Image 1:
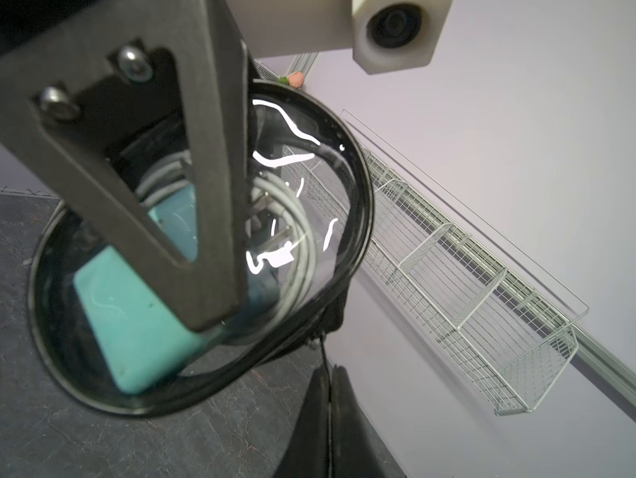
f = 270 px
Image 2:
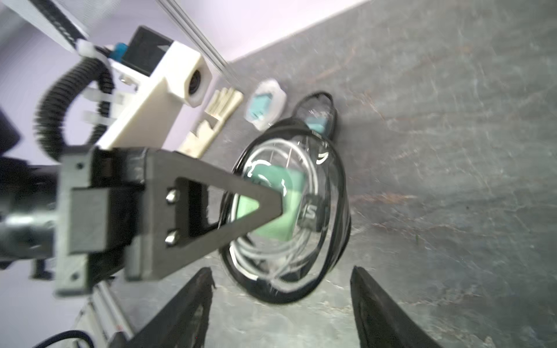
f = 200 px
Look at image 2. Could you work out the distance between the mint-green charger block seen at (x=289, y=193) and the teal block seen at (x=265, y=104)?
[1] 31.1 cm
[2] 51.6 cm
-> [1]
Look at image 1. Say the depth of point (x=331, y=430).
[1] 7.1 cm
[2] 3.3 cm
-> [1]
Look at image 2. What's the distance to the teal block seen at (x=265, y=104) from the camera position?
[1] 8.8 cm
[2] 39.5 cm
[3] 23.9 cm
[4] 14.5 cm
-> [2]
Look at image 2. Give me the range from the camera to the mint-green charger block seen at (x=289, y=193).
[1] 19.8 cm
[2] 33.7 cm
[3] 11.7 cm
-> [3]
